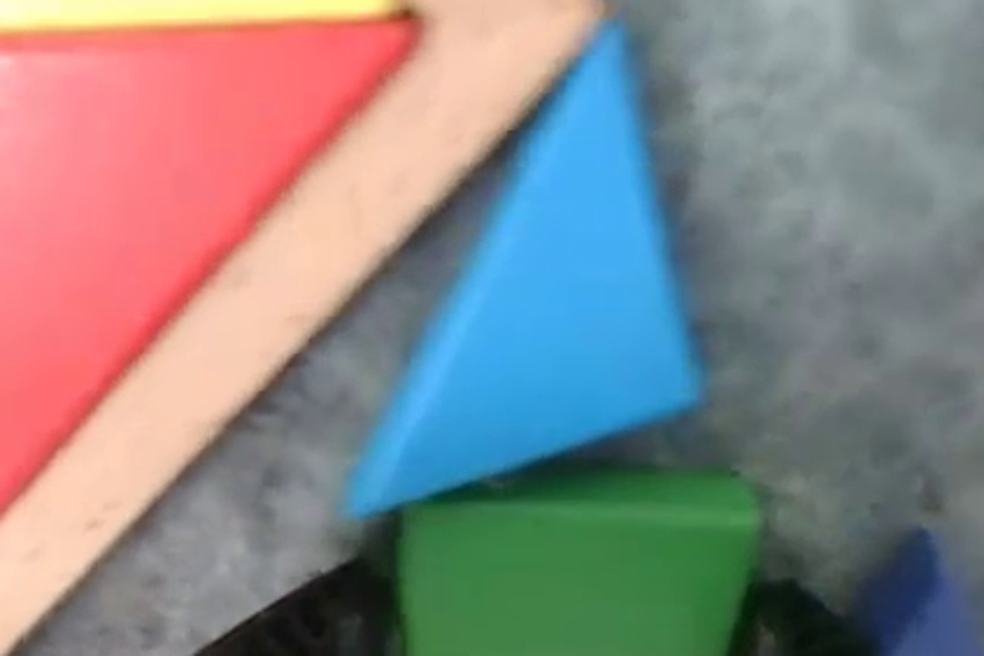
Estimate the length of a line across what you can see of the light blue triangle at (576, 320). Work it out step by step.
Physical size ≈ 2.3 cm
Opposite edges: (469, 263), (699, 385)
Size in pixels = √((699 − 469)² + (385 − 263)²) = 260 px
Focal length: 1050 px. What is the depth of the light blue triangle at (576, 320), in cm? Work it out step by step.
Distance = focal length × physical size ÷ size in pixels = 1050 × 2.3 ÷ 260 = 9.3 cm
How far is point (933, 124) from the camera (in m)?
0.089
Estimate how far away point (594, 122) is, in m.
0.082
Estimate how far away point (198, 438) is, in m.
0.098
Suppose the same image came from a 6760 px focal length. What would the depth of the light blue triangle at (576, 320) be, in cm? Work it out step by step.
Distance = focal length × physical size ÷ size in pixels = 6760 × 2.3 ÷ 260 = 59.8 cm
